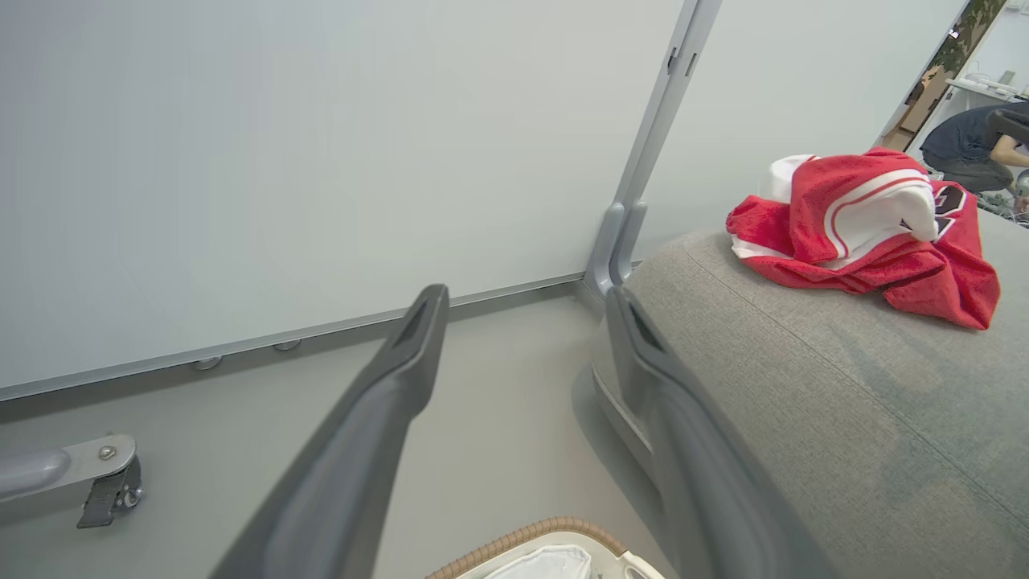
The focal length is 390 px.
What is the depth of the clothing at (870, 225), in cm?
34.5
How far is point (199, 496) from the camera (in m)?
0.431
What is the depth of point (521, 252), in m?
0.693
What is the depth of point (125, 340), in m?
0.440
